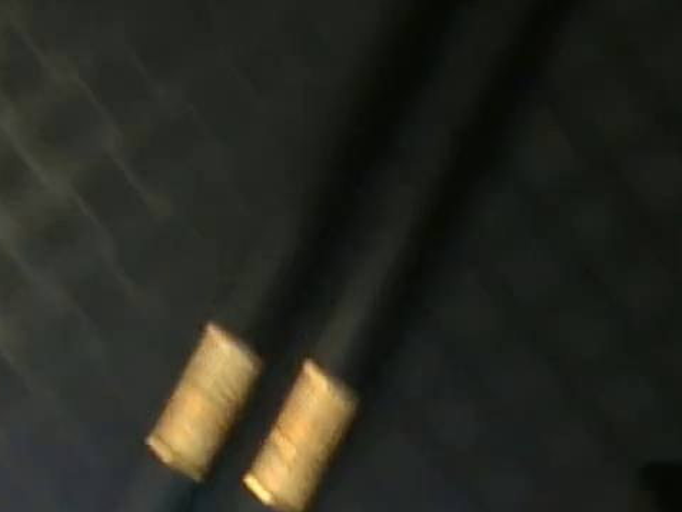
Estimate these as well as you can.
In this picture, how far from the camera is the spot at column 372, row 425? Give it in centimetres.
17.7

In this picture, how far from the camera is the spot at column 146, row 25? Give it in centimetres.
17.0

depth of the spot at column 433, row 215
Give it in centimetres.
17.2

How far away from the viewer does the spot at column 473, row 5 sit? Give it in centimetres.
16.6

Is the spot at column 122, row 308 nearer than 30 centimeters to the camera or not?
Yes.

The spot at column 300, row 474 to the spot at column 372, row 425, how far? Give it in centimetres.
1.2

